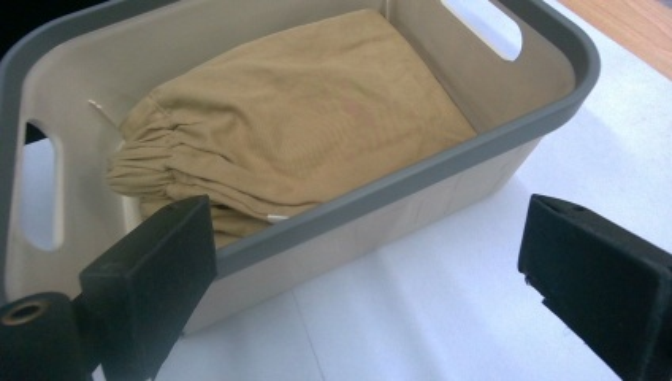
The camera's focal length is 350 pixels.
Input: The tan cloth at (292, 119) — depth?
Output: around 21.8 cm
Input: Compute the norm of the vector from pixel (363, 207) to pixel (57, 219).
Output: around 16.2 cm
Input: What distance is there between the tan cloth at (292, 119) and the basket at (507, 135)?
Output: around 12.9 cm
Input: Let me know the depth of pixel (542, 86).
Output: around 17.7 cm
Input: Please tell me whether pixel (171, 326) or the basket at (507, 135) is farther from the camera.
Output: the basket at (507, 135)
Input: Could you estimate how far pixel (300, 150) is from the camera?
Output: around 21.4 cm
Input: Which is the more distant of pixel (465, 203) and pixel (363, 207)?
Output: pixel (465, 203)
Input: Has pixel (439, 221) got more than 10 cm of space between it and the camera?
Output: yep
